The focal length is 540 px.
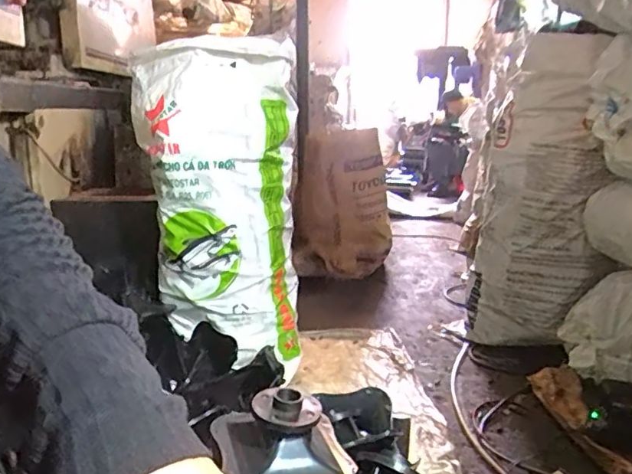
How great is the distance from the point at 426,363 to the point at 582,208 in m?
0.59

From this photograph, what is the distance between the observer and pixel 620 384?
1178 mm

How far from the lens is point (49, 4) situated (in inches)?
83.30

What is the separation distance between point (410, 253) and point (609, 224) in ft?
5.01

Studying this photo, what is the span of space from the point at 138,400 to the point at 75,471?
37 mm

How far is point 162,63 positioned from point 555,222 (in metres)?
1.12

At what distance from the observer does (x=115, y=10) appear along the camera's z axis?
2506mm

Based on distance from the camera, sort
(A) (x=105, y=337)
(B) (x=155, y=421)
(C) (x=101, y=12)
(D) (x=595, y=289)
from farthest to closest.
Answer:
(C) (x=101, y=12), (D) (x=595, y=289), (A) (x=105, y=337), (B) (x=155, y=421)

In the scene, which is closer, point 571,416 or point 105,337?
point 105,337

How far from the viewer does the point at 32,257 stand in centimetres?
31.6

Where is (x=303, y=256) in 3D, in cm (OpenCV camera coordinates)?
(-5.0, 7.7, 220.6)

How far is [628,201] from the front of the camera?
4.195 feet

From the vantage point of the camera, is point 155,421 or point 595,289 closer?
point 155,421

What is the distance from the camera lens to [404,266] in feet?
8.38

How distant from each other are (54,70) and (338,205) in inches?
49.21

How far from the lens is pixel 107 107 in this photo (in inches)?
82.15

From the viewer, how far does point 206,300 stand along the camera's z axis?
4.472 feet

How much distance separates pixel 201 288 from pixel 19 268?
3.504ft

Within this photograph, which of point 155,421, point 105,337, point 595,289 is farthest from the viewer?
point 595,289

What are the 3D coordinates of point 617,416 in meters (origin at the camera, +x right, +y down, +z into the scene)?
(0.625, 0.373, 1.130)

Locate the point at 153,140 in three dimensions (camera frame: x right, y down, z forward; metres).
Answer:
(-0.405, -0.241, 1.346)

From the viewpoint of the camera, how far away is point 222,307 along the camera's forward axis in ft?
4.52

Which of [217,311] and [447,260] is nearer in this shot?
[217,311]
